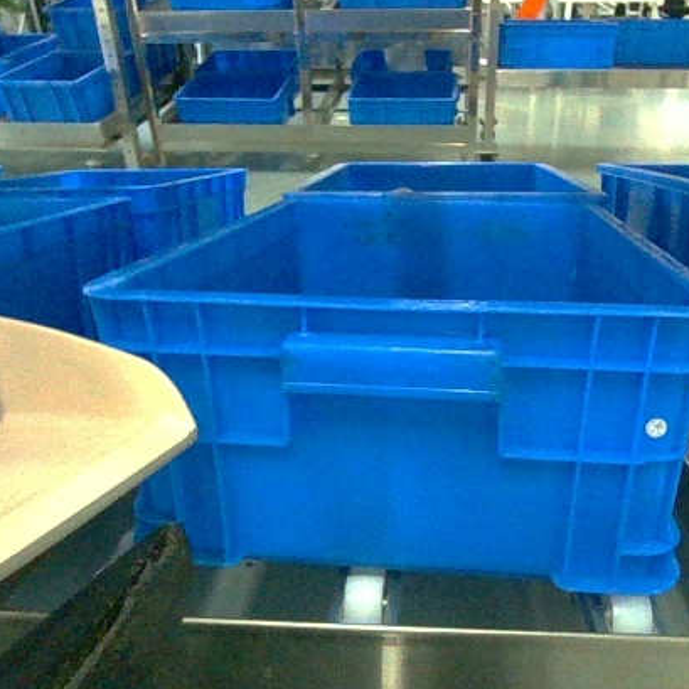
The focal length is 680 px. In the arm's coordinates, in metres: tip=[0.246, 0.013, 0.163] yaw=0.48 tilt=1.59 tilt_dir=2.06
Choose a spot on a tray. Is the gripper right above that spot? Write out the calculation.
Tray: pixel (2, 465)
Where the gripper would land: below the picture
Gap right in the picture: about -0.183 m
Gap up in the picture: about 0.157 m
Picture right, in the arm's axes = (cos(yaw), sin(yaw)) = (cos(0.48), sin(0.48)) = (0.887, 0.462)
Picture up, in the arm's axes = (-sin(yaw), cos(yaw)) = (-0.462, 0.887)
Move = gap right * picture right + gap up * picture up = -0.183 * (0.887, 0.462) + 0.157 * (-0.462, 0.887) = (-0.235, 0.055) m
Goal = tip + move = (0.246, 0.013) + (-0.235, 0.055) = (0.011, 0.068) m
Distance to move = sqrt((-0.235)^2 + 0.055^2) = 0.241 m
Lined up (within 0.02 m)? 0.241 >= 0.02, so no
